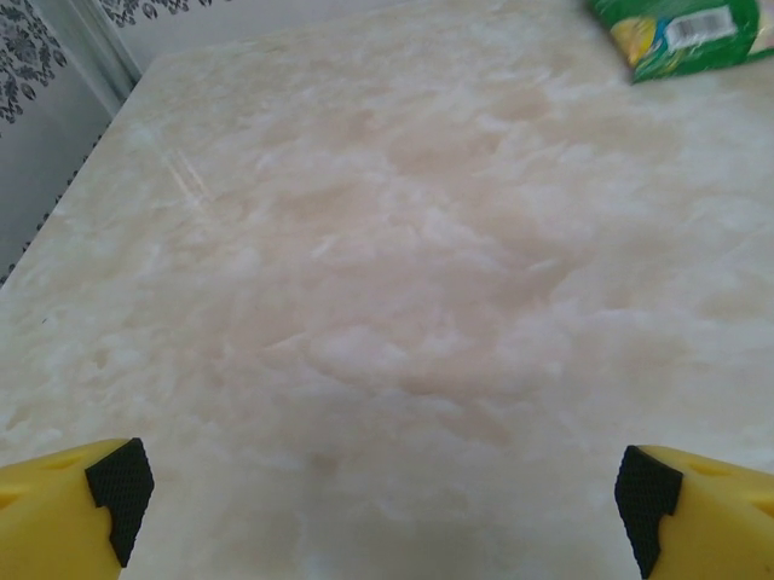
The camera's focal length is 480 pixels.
(1) In this wrist-cam shot, is the green packet @ x=665, y=36 on the left or the right side of the fingers?
Solution: right
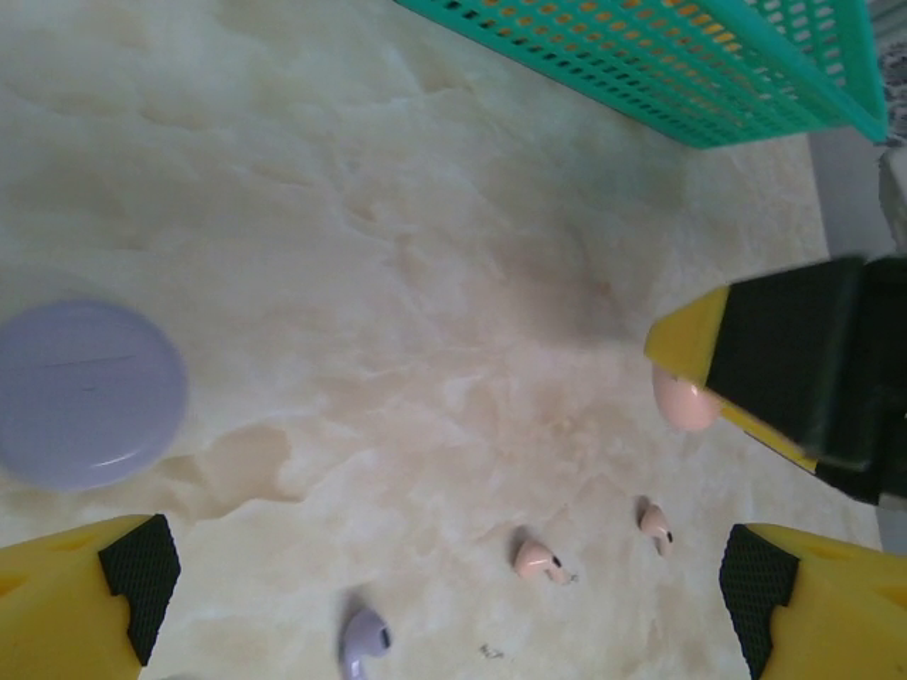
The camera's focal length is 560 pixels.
(2) In this wrist-cam shot, is the teal basket @ x=710, y=71 on the left or the right side of the fingers?
Solution: right
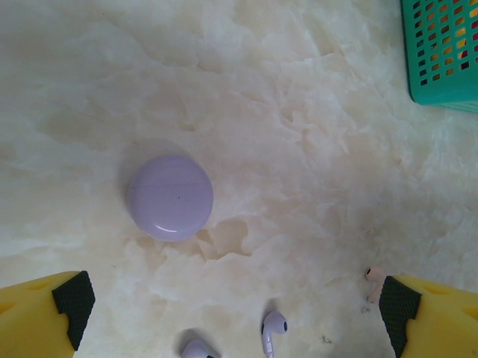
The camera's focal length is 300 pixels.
(3) In this wrist-cam shot, is the basket @ x=441, y=27 on the left or the right side of the fingers?
Solution: right
